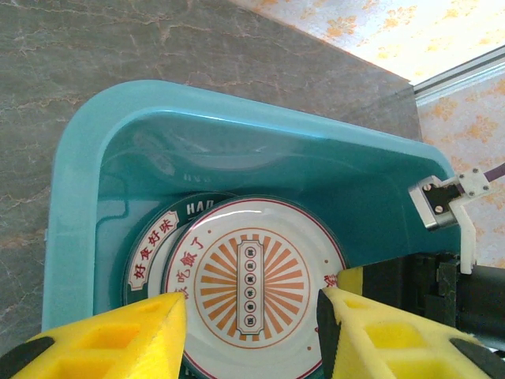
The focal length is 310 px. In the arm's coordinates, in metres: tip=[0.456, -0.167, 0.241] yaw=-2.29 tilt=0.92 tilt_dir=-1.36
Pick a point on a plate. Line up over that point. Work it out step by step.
Plate: pixel (249, 266)
Going straight down, the gripper lands at: (96, 281)
Offset right in the image ~ 0.121 m
Offset up in the image ~ 0.012 m
Image right, in the arm's axes = (cos(yaw), sin(yaw)) = (cos(-2.29), sin(-2.29)) = (-0.659, -0.752)
Image up, in the arm's axes = (-sin(yaw), cos(yaw)) = (0.752, -0.659)
Move = offset right * image right + offset up * image up = 0.121 * (-0.659, -0.752) + 0.012 * (0.752, -0.659) = (-0.071, -0.099) m
Target = tip + move = (0.456, -0.167) + (-0.071, -0.099) = (0.385, -0.266) m
Distance to move = sqrt((-0.071)**2 + (-0.099)**2) = 0.122 m
Lined up to begin with (within 0.02 m)? 0.122 >= 0.02, so no
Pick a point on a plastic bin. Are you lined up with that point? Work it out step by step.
Plastic bin: pixel (147, 144)
Going straight down, the gripper lands at: (96, 281)
Offset right in the image ~ -0.010 m, after correcting for the viewing angle (in raw pixels, the point is right of the landing spot)
Offset up in the image ~ 0.075 m
Image right, in the arm's axes = (cos(yaw), sin(yaw)) = (cos(-2.29), sin(-2.29)) = (-0.659, -0.752)
Image up, in the arm's axes = (-sin(yaw), cos(yaw)) = (0.752, -0.659)
Move = offset right * image right + offset up * image up = -0.010 * (-0.659, -0.752) + 0.075 * (0.752, -0.659) = (0.063, -0.042) m
Target = tip + move = (0.456, -0.167) + (0.063, -0.042) = (0.519, -0.209) m
Distance to move = sqrt(0.063**2 + (-0.042)**2) = 0.076 m
Lined up (within 0.02 m)? 0.076 >= 0.02, so no
